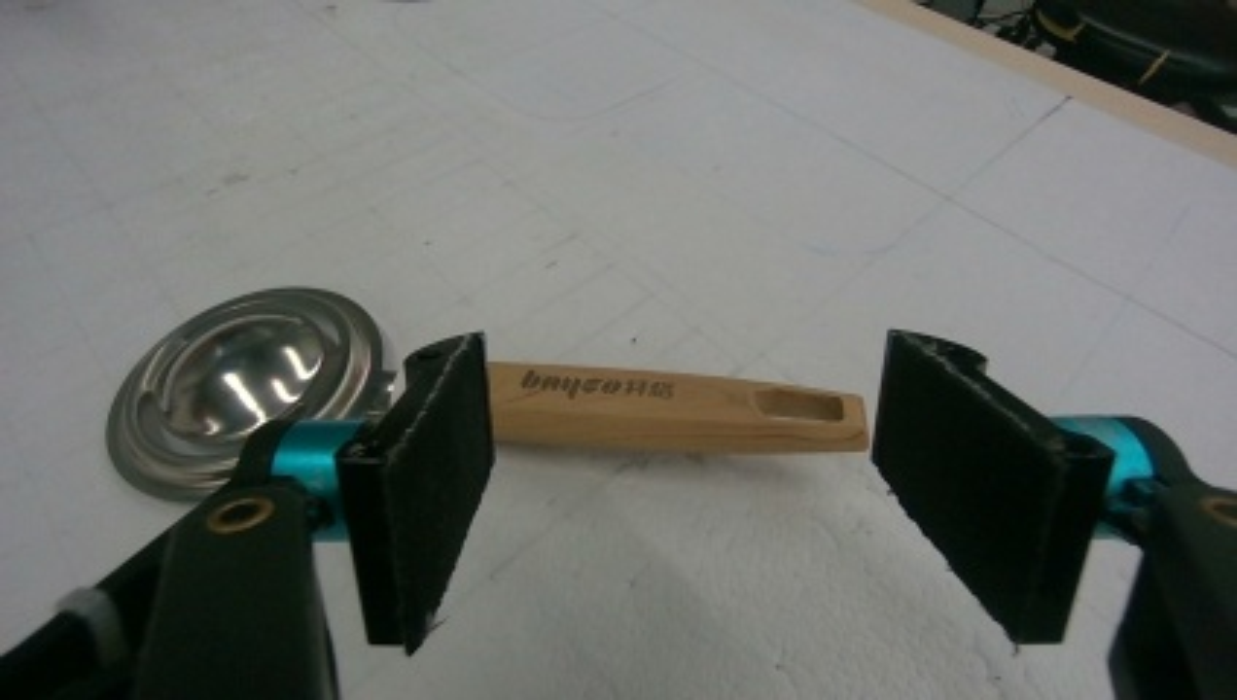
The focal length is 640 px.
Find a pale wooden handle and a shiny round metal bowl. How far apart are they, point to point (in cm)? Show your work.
Pale wooden handle: pixel (590, 406), depth ≈ 15.8 cm
Shiny round metal bowl: pixel (272, 357), depth ≈ 18.0 cm
Offset across the image ≈ 9.3 cm
Depth offset = 18.0 − 15.8 = 2.2 cm
Total distance = √(offset across the image² + depth offset²) = √(9.3² + 2.2²) = 9.6 cm
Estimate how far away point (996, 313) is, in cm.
21.8
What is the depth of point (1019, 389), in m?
0.197
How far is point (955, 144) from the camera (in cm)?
28.3
